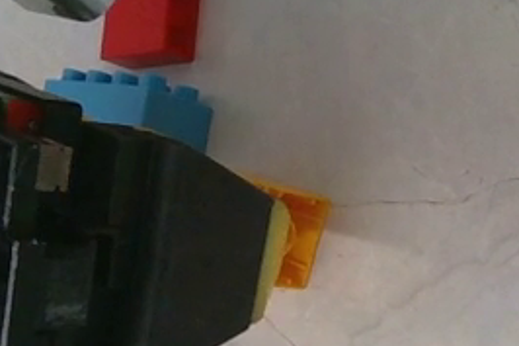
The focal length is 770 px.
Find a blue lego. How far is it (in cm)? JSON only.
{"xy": [133, 100], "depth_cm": 26.6}
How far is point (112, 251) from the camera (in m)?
0.169
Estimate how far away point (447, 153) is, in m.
0.229
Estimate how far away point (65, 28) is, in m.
0.350
